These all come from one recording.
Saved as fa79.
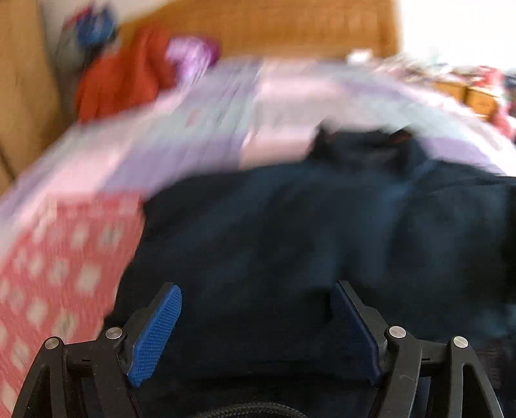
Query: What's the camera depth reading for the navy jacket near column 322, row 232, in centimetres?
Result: 14.5 cm.
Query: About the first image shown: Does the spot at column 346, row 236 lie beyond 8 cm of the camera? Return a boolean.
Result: True
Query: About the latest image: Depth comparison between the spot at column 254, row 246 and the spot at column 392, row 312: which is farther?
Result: The spot at column 254, row 246.
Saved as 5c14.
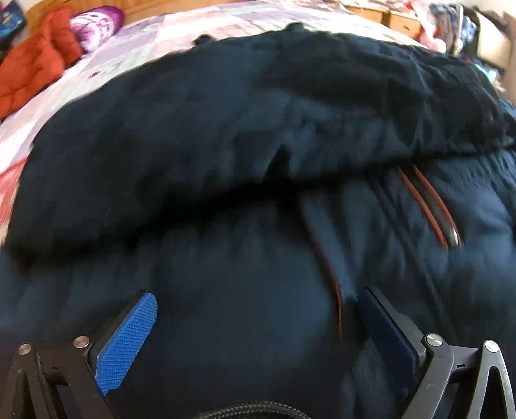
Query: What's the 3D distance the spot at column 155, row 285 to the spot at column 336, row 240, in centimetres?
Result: 11.3 cm.
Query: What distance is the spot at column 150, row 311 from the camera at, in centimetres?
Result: 9.2 cm.
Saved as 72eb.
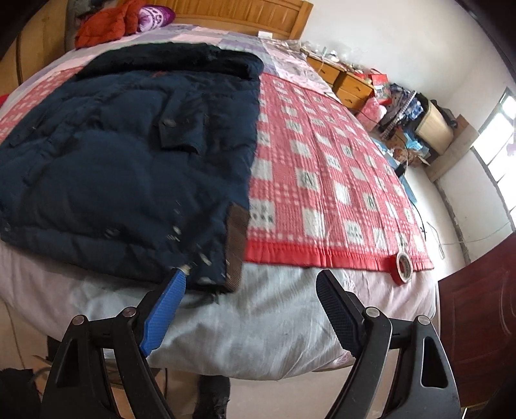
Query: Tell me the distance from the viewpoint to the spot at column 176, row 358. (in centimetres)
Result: 14.5 cm.
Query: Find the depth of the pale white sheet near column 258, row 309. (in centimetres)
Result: 18.9 cm.
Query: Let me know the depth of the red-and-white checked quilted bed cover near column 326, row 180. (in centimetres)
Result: 33.5 cm.
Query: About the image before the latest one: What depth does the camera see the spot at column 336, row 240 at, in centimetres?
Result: 11.4 cm.
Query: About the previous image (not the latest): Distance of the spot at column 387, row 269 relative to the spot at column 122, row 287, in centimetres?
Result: 16.6 cm.
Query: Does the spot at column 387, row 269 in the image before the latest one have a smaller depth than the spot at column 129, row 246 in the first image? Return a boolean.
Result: True
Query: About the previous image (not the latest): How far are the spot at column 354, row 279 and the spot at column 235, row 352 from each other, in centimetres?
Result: 7.6 cm.
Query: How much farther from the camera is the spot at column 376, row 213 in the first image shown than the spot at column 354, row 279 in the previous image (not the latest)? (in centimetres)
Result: 4.6 cm.
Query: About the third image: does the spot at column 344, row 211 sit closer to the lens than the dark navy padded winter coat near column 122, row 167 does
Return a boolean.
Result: False
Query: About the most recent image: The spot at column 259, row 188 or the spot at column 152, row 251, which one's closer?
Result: The spot at column 152, row 251.
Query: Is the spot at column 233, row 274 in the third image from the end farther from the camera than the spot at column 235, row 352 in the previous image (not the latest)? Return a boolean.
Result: True
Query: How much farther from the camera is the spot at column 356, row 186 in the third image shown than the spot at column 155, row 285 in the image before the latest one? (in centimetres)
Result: 25.5 cm.
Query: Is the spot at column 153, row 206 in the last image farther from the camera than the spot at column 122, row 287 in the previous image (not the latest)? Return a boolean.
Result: True
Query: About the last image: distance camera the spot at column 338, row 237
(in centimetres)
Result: 27.5 cm.
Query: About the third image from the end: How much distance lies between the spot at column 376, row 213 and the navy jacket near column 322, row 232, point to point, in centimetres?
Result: 5.2 cm.
